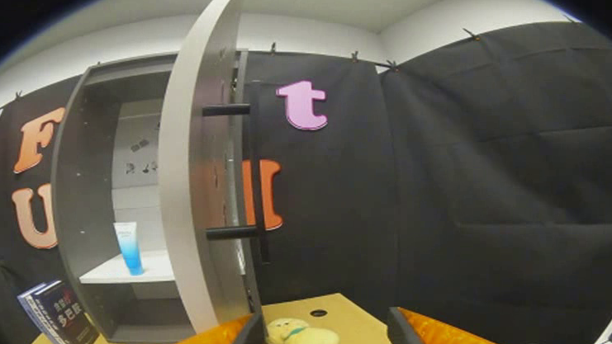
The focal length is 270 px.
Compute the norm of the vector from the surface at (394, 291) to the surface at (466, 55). ~133.3cm.
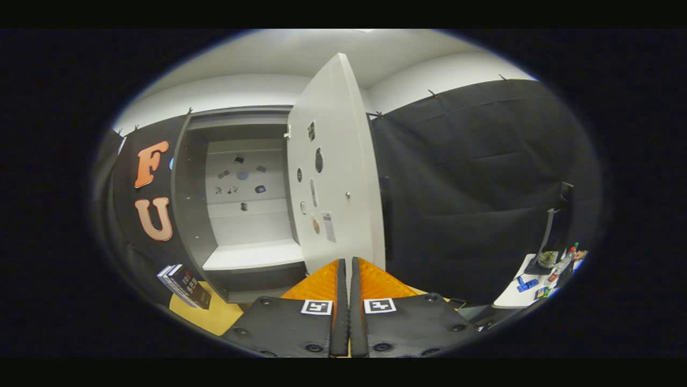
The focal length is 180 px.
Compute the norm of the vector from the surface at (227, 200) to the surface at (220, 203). ~3.7cm.
